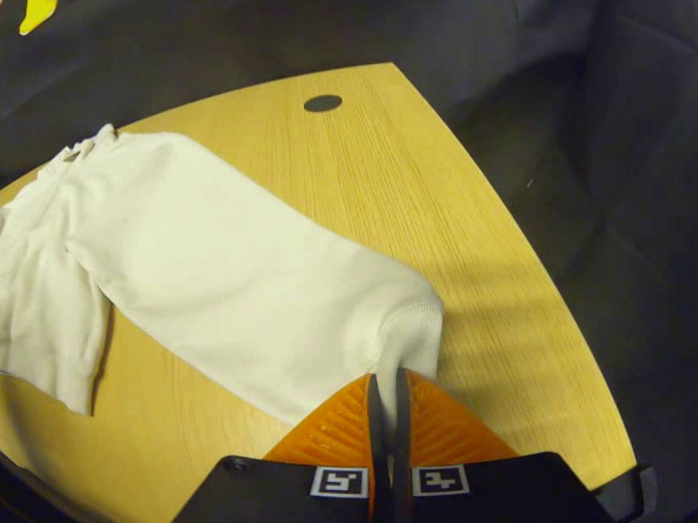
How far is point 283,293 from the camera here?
0.24 m

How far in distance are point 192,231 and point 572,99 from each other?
63.1 cm

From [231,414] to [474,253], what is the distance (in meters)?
0.23

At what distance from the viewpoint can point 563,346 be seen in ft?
0.63

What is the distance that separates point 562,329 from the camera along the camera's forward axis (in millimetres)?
199

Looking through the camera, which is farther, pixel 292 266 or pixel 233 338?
pixel 292 266

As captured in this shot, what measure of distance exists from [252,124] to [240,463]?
1.437ft

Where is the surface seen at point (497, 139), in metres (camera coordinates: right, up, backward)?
(0.284, 0.266, -0.550)

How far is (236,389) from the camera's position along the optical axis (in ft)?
0.67

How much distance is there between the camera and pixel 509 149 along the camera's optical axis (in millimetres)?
573

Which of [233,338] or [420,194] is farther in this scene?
[420,194]

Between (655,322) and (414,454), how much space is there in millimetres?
543

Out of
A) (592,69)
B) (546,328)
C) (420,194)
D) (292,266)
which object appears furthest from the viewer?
(592,69)

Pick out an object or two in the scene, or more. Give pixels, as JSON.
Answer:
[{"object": "sleeve cuff", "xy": [413, 335]}]

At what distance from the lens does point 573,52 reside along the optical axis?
1.152 ft

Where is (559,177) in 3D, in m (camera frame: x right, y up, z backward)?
(0.408, 0.181, -0.530)

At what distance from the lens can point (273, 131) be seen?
382 millimetres

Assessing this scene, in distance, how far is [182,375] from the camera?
21.5 centimetres
